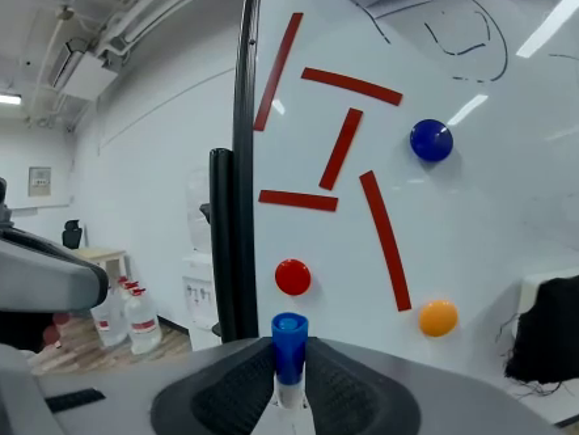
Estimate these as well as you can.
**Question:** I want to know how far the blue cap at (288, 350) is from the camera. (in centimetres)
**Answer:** approx. 10.0 centimetres

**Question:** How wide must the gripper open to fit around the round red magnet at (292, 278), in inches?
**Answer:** approx. 1.1 inches

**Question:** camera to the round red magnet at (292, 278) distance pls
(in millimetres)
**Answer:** approx. 153 millimetres

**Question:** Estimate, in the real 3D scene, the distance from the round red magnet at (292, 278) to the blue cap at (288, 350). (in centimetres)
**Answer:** approx. 6.1 centimetres

